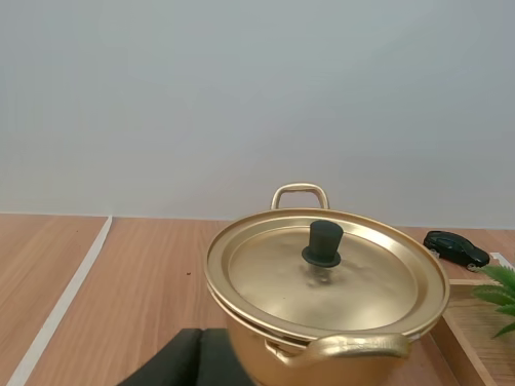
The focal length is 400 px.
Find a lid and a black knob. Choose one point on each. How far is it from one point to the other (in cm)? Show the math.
Lid: at (309, 274), depth ≈ 27.2 cm
Black knob: at (325, 235), depth ≈ 27.2 cm
Gap in the image plane ≈ 2.9 cm
Depth gap = 27.2 - 27.2 = 0.0 cm
Total distance = sqrt(gap in the image plane^2 + depth gap^2) = sqrt(2.9^2 + 0.0^2) = 2.9 cm
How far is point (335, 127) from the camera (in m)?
0.447
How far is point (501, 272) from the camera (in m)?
0.314
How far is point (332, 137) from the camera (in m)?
0.452
